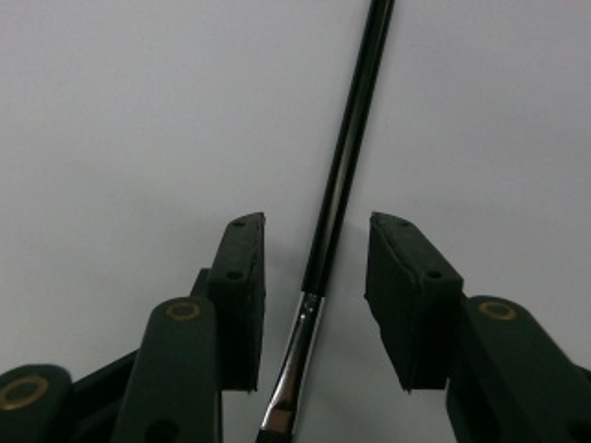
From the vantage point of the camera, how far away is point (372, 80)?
12.4cm

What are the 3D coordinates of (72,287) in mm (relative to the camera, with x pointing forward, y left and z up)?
(122, 69, -20)

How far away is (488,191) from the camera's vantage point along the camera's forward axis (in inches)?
4.89

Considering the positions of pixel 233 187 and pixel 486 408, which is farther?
pixel 233 187

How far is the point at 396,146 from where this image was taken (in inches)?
4.95

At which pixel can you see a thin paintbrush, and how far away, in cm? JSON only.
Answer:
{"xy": [346, 157], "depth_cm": 12.2}

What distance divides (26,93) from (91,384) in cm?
11.0

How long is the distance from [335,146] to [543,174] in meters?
0.06

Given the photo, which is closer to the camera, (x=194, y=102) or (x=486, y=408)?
(x=486, y=408)

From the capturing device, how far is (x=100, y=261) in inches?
4.82

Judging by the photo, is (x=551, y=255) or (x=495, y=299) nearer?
(x=495, y=299)

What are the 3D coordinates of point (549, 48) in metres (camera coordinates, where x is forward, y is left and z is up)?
(0.128, -0.080, 0.055)

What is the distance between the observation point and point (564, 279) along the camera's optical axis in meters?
0.12

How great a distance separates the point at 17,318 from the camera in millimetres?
121

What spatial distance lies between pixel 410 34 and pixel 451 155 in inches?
1.63

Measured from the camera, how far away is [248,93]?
0.418 feet

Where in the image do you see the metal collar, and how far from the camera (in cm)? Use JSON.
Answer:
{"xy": [298, 340], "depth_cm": 11.8}

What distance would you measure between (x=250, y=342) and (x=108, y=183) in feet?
0.26

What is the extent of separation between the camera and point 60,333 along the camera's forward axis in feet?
0.40
